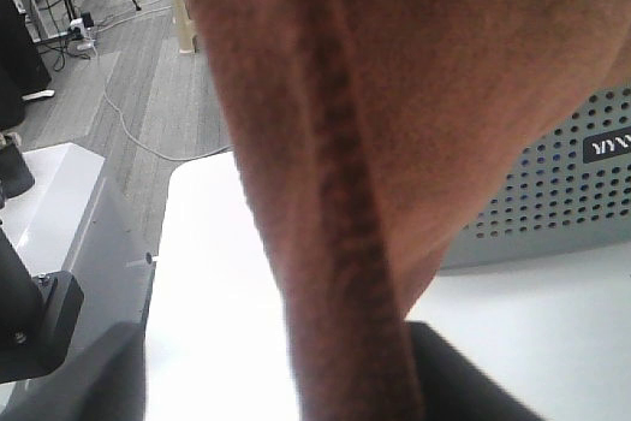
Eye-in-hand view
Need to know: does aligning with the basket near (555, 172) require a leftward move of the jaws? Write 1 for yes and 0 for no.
0

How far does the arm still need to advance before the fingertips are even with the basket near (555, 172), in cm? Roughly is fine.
Estimated 30 cm.

